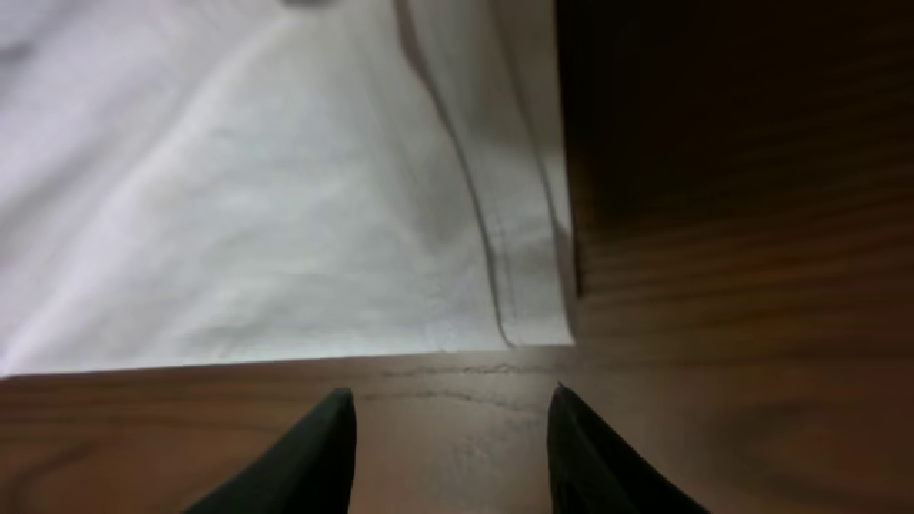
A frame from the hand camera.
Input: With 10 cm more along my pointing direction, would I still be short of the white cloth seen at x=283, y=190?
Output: No
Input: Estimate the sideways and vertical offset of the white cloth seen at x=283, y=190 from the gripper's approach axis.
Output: 4.9 cm left, then 3.2 cm up
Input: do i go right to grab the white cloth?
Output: No
